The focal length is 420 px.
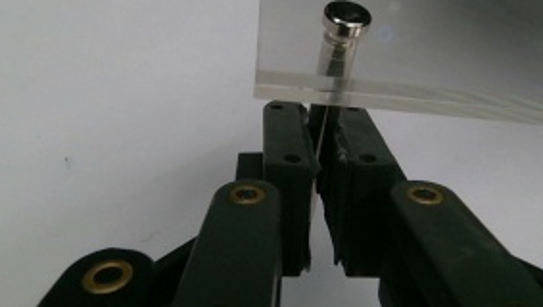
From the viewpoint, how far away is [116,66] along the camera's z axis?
0.146 metres

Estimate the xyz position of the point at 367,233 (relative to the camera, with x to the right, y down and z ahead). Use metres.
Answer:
(0.018, 0.015, 0.080)

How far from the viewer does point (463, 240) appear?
6.1 centimetres

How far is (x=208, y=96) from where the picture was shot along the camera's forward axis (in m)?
0.144

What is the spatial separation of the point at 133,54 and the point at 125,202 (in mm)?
57

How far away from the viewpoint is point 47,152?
0.127 metres

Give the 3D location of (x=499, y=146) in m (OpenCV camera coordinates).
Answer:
(0.082, -0.002, 0.146)

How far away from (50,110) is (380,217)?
110mm

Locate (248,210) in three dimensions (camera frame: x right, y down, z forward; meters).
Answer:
(-0.004, 0.009, 0.070)

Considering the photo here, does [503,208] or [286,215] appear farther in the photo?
[503,208]

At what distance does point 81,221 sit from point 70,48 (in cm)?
6.6

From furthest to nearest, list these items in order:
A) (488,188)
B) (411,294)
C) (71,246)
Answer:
(488,188)
(71,246)
(411,294)

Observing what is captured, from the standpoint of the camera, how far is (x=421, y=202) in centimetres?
7.1

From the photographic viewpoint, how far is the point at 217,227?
6.6 cm

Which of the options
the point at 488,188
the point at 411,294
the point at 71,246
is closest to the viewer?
the point at 411,294

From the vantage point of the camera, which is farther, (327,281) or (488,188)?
(488,188)

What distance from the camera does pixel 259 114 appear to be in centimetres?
14.3

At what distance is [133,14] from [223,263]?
13.1cm

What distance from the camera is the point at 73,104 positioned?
137mm

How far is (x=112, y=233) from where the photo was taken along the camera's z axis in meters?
0.117

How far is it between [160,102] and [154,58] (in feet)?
0.066

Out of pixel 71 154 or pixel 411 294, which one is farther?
pixel 71 154

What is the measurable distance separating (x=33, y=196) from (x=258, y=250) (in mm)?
88
